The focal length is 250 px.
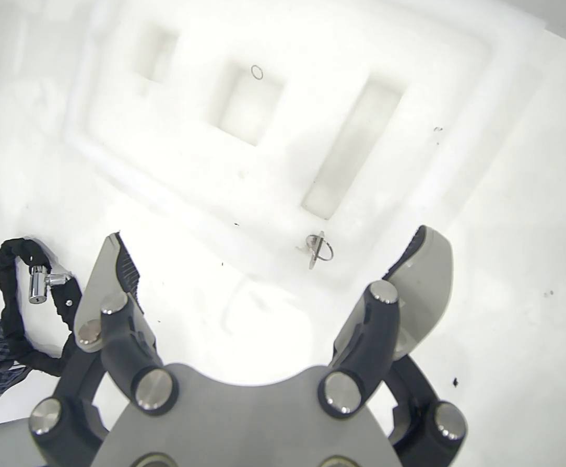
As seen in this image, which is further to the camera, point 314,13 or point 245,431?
point 314,13

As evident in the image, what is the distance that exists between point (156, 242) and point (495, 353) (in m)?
0.32

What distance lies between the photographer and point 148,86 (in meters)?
0.20

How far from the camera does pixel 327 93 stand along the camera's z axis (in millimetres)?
170

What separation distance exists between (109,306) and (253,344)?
194mm

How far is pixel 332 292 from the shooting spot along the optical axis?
0.728 feet

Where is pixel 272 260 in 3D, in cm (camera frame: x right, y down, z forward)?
(-1.1, 2.4, 23.0)

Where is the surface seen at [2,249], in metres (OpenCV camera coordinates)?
(-0.393, 0.025, 0.295)

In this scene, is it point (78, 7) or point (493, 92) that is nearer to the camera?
point (493, 92)

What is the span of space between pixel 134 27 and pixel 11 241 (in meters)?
0.33

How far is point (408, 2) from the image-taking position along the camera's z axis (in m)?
0.15

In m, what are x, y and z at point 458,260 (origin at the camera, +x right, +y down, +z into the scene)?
(0.129, 0.020, 0.192)

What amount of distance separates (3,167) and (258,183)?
0.41 metres

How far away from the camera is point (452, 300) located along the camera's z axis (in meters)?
0.20

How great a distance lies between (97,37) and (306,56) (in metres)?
0.20

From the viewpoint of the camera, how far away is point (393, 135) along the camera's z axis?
167 millimetres

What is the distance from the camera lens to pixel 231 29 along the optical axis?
0.17 meters

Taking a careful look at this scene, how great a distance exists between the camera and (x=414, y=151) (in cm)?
16.6

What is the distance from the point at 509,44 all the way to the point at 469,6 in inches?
1.34

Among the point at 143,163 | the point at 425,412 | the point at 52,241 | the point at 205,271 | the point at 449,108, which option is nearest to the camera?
the point at 425,412

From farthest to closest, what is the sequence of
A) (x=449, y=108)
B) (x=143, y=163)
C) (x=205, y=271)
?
(x=205, y=271) > (x=143, y=163) > (x=449, y=108)

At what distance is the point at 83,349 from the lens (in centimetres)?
7.5

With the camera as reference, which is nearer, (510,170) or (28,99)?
(510,170)
